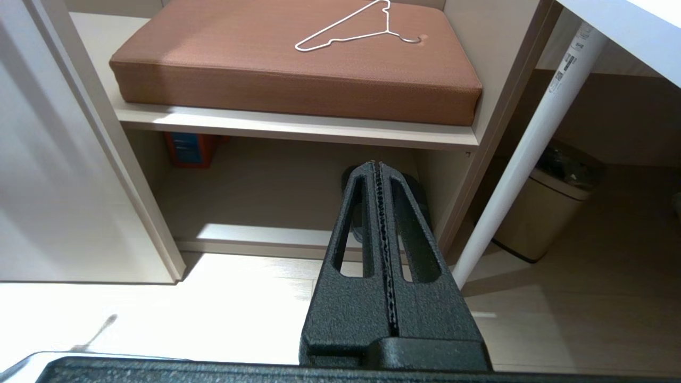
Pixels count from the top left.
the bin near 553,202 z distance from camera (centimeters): 83
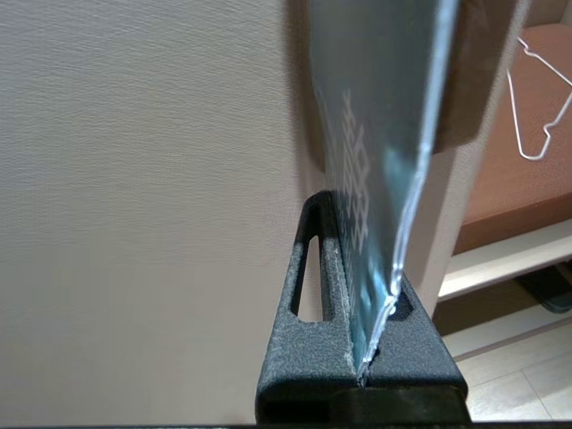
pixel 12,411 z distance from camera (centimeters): 27
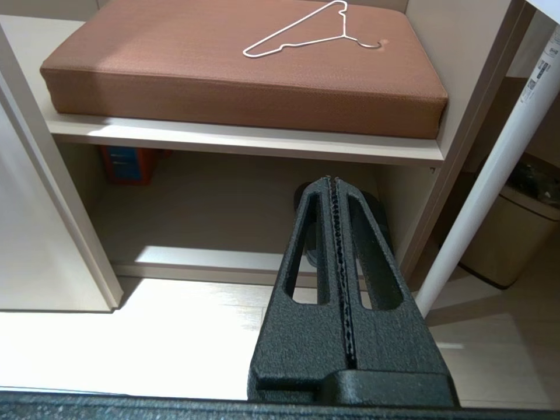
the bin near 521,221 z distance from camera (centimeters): 82
